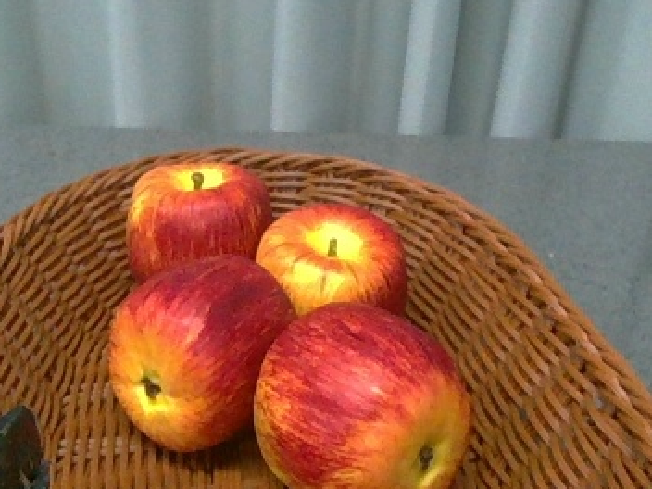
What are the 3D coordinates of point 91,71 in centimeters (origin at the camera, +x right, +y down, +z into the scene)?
(-20.2, -14.9, 62.7)

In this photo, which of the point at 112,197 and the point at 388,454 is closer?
the point at 388,454

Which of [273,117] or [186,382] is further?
[273,117]

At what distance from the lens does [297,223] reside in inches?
12.44

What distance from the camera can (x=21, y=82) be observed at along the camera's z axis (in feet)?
2.05

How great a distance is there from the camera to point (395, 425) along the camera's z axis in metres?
0.23

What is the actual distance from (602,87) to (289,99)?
271 mm

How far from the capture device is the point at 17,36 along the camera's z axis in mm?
607

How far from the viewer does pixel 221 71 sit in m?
0.65

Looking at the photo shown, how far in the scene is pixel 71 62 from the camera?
0.63 m

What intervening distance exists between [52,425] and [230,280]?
9.8 centimetres

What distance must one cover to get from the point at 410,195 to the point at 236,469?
0.17 metres

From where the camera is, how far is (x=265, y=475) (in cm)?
27.5

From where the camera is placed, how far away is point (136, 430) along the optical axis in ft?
0.94

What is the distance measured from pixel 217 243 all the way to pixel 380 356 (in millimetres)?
113

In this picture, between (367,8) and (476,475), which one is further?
(367,8)

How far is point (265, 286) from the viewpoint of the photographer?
0.27 meters

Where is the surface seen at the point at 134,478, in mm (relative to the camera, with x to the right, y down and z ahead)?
(-71, 87, 268)

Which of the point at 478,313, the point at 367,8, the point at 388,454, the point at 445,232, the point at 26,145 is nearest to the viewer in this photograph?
the point at 388,454

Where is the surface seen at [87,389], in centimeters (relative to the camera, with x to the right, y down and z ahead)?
(-10.2, 6.3, 31.0)

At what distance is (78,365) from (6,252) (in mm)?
59

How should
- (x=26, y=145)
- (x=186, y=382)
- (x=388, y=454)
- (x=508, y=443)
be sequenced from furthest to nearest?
(x=26, y=145), (x=508, y=443), (x=186, y=382), (x=388, y=454)

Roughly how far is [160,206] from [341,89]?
363 millimetres
